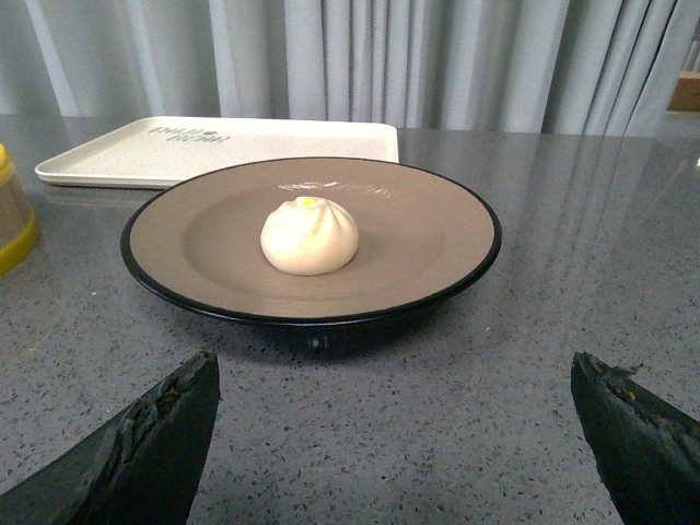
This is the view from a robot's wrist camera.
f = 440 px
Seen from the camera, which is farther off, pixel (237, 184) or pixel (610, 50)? Pixel (610, 50).
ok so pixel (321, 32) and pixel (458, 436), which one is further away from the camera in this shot Pixel (321, 32).
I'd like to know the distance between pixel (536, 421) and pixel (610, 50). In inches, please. 24.9 inches.
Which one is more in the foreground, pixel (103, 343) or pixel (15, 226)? Pixel (103, 343).
